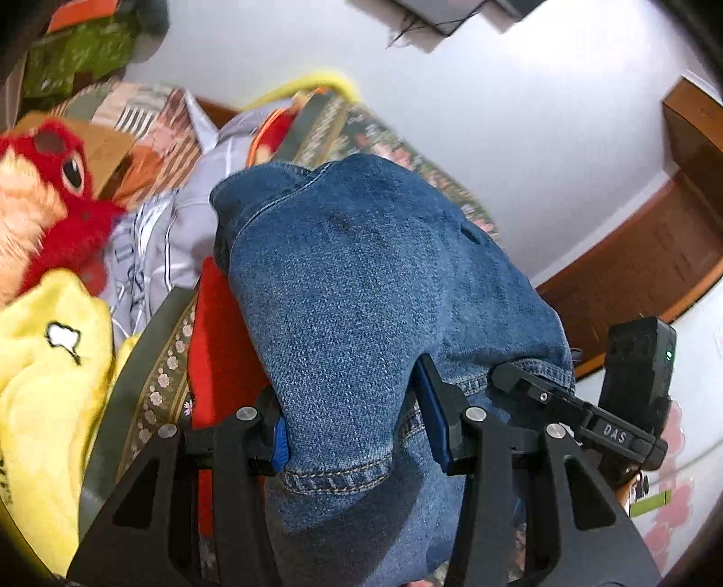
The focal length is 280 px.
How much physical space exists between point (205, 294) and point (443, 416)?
0.732 feet

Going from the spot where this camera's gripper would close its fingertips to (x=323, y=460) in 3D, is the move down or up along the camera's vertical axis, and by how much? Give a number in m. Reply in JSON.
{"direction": "down", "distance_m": 0.026}

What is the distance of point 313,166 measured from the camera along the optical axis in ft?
1.047

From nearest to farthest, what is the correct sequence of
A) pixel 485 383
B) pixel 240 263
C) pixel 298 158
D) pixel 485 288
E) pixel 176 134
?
pixel 240 263 < pixel 485 383 < pixel 485 288 < pixel 298 158 < pixel 176 134

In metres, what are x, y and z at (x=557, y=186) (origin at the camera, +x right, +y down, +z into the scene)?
(1.244, -0.668, 1.354)

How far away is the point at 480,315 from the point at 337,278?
0.346 ft

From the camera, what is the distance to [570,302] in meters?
1.738

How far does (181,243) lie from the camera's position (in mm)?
238

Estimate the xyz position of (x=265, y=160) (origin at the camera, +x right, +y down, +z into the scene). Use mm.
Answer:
(-117, -157, 293)

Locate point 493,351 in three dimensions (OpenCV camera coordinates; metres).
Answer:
(0.085, 0.039, 0.163)

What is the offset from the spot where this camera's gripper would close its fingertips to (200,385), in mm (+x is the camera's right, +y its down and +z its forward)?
(-118, 34, 39)

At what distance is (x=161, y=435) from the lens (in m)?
0.064

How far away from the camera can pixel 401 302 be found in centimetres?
11.3

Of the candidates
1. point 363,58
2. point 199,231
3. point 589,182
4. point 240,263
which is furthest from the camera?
point 589,182

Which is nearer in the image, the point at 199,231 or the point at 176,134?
the point at 199,231

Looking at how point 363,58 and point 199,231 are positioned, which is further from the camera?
point 363,58

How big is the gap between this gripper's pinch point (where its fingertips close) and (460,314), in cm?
6.9

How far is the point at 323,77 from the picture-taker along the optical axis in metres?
0.893

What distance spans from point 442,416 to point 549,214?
2.022 m

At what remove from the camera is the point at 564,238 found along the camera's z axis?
1.743 metres

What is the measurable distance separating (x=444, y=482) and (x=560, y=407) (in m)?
0.097

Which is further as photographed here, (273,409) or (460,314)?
(460,314)

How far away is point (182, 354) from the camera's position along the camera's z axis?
0.200m

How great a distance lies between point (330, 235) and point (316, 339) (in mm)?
46

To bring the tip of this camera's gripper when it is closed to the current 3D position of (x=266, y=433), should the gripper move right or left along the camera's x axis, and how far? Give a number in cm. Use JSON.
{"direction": "left", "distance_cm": 3.1}

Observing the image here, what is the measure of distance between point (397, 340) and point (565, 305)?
2.311 metres

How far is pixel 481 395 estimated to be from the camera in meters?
0.145
